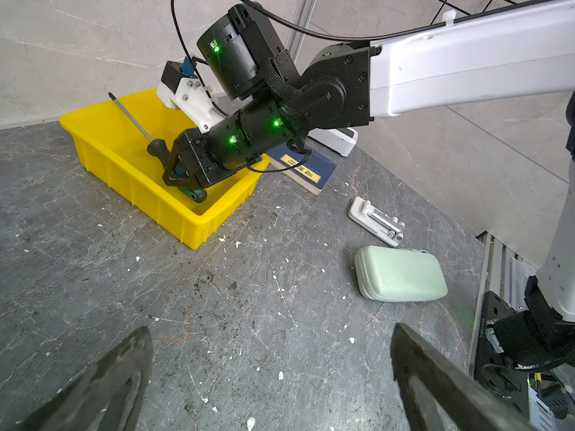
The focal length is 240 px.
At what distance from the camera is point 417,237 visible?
54.1cm

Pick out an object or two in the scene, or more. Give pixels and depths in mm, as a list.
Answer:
- screwdriver (133, 120): 374 mm
- white clip (376, 222): 500 mm
- blue book (304, 168): 532 mm

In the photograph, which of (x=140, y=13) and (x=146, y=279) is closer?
(x=146, y=279)

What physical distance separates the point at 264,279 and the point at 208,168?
164 mm

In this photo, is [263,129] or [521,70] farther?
[263,129]

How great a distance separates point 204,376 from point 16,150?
400mm

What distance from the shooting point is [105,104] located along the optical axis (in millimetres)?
339

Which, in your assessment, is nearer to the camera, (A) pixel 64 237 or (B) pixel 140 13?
(A) pixel 64 237

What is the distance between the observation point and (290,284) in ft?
1.180

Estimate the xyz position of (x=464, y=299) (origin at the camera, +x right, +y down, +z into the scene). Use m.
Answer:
(0.325, 0.144, 0.473)

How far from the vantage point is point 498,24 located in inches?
6.97

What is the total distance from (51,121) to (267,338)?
501 millimetres

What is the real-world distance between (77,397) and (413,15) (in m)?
0.787

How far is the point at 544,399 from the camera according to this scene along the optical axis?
39.7 centimetres

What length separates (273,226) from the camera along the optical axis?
0.414 m

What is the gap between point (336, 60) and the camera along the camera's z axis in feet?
0.670

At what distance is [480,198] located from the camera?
641mm

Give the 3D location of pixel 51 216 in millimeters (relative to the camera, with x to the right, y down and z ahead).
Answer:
(-303, 2, 290)
